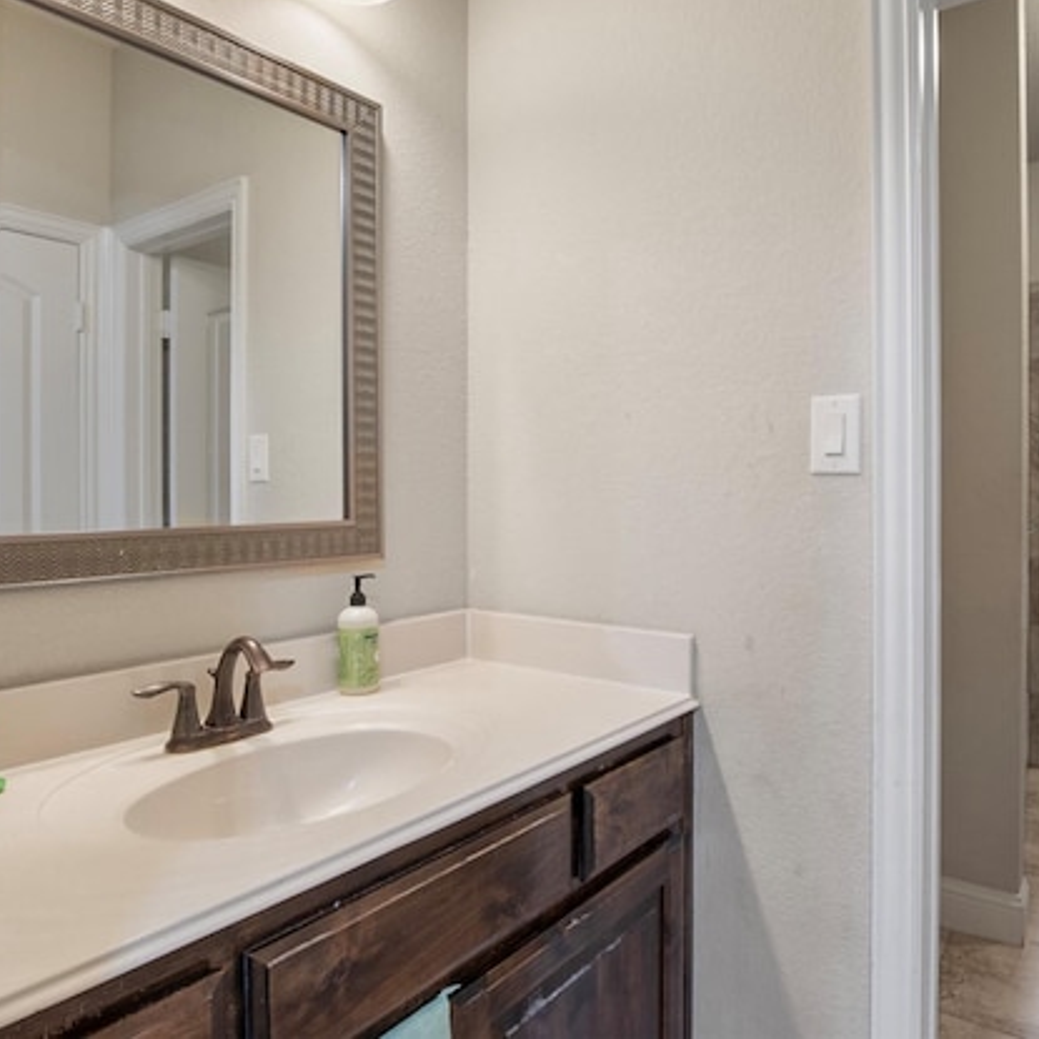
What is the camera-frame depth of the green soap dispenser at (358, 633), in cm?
143.0
